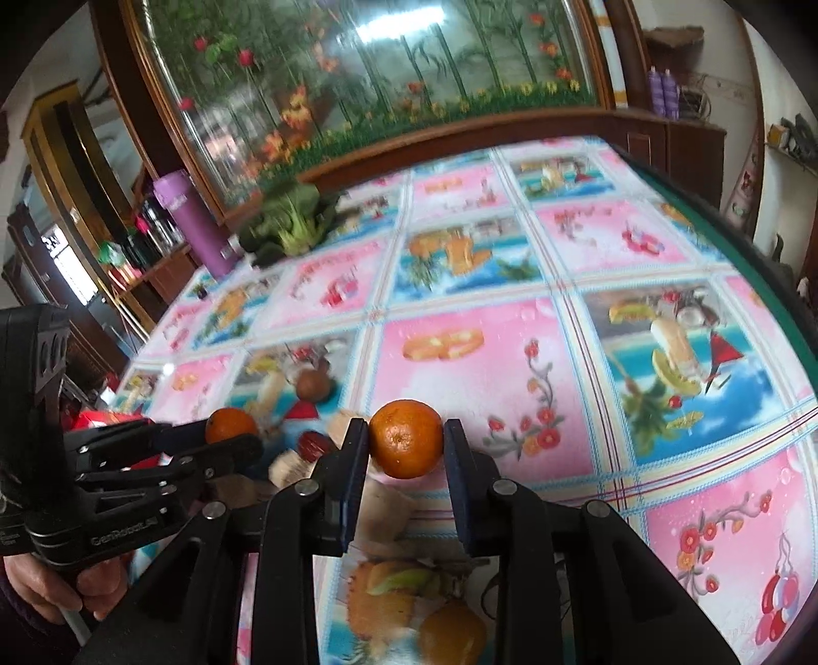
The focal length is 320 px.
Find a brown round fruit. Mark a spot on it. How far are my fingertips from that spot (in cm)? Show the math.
Where the fingertips would meet: pixel (407, 432), depth ≈ 12.9 cm
Brown round fruit: pixel (404, 430), depth ≈ 11.5 cm
Ahead = object depth - fingertip depth = 11.5 - 12.9 = -1.4 cm
Right of the fingertips ≈ -0.1 cm
Down from the fingertips ≈ -0.5 cm
Straight-line distance = sqrt(ahead^2 + right^2 + down^2) = sqrt((-1.4)^2 + (-0.1)^2 + (-0.5)^2) = 1.5 cm
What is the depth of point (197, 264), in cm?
127.2
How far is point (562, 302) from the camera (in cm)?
19.8
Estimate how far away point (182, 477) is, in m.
0.104
